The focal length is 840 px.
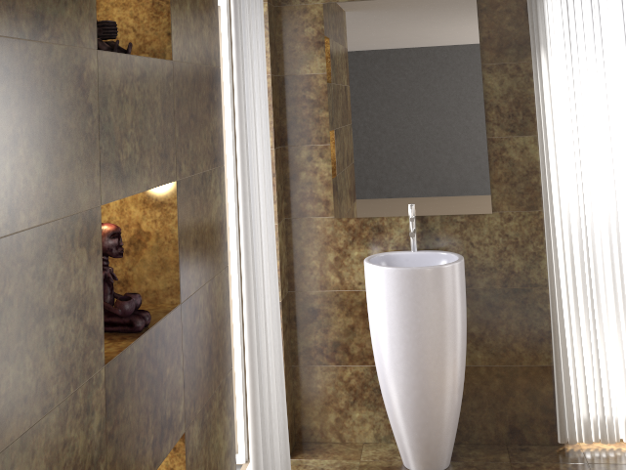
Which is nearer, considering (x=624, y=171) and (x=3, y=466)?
(x=3, y=466)

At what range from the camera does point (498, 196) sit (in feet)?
13.8

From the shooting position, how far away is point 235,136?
413cm

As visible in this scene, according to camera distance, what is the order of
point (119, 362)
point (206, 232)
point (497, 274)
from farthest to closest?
1. point (497, 274)
2. point (206, 232)
3. point (119, 362)

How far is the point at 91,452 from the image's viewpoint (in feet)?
6.48

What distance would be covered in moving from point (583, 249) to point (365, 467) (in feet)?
4.60

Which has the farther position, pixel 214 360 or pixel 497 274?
pixel 497 274

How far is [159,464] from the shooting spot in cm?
244

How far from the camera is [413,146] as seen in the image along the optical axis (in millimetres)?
4207

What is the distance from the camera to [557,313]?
4205 millimetres

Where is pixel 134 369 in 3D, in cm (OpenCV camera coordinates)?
(-44, 32, 223)

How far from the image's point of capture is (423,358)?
3929 mm

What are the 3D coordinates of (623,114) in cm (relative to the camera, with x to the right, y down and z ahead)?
(148, -56, 405)

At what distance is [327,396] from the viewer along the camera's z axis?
4.47m

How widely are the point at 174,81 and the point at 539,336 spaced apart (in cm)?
248

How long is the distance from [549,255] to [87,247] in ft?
9.07

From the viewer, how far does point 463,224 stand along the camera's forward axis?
13.9 ft

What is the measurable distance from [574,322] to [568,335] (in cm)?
7

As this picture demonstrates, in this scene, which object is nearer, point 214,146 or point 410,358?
point 214,146

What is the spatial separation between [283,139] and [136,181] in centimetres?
214

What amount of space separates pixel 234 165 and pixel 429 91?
1.02 m

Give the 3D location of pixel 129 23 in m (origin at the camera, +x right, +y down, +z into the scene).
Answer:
(-0.56, -0.63, 2.50)

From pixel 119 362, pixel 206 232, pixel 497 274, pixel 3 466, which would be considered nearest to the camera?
pixel 3 466
